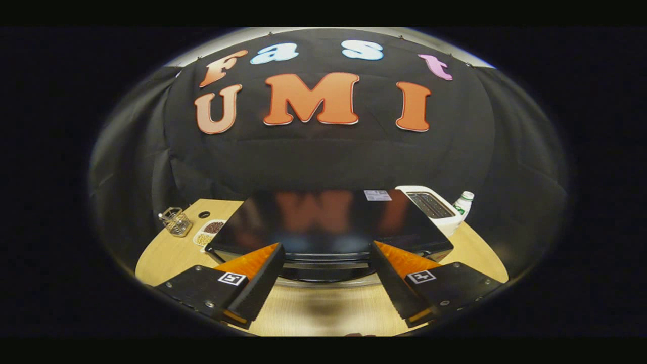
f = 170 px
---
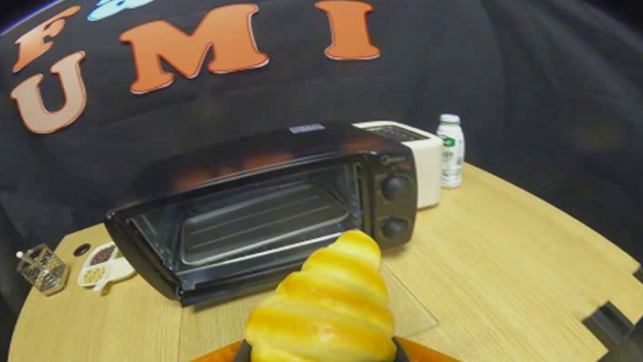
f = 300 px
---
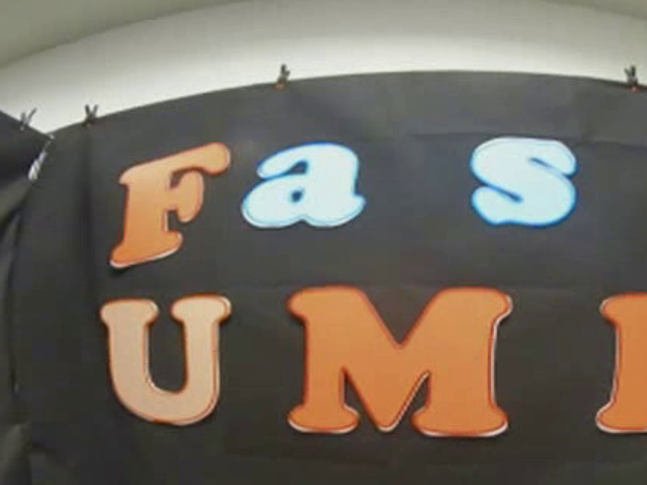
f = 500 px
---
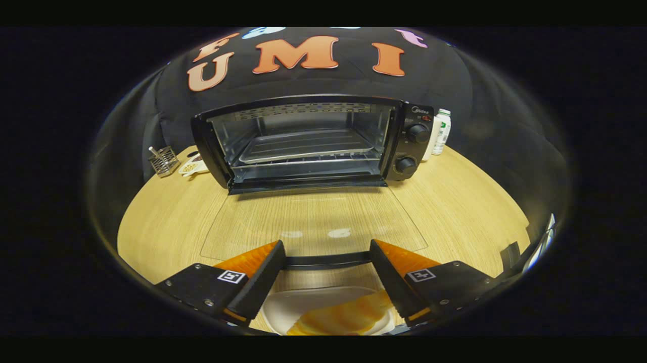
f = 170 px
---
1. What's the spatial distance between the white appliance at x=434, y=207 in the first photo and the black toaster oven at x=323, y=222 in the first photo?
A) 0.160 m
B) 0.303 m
B
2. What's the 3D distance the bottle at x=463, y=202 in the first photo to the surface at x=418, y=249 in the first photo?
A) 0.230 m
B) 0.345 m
B
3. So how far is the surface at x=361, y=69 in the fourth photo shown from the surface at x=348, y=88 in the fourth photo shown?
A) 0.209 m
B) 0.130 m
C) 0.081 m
B
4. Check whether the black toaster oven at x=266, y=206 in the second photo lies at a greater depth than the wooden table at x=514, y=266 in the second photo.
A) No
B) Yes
B
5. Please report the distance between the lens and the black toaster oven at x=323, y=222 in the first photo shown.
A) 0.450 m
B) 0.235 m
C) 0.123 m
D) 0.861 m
B
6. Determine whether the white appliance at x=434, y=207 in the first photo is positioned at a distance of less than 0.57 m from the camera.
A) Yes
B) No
A
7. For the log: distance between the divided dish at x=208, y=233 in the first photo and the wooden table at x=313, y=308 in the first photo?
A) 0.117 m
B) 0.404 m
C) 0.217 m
B
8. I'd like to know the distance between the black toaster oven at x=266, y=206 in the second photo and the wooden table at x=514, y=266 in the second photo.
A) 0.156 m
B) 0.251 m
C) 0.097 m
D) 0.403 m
D
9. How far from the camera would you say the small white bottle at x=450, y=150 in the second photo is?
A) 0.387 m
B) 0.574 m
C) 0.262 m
B
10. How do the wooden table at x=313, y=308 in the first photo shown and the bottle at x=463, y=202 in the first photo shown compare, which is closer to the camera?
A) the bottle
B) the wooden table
B
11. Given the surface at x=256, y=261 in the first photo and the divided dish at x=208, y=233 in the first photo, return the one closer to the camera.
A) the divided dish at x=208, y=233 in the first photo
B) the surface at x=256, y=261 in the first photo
B
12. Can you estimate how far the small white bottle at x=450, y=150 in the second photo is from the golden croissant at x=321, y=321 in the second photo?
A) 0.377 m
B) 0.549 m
B
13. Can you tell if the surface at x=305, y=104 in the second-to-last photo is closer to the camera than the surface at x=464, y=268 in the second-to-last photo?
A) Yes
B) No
B
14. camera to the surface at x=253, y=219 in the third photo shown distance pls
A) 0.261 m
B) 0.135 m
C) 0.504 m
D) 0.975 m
D
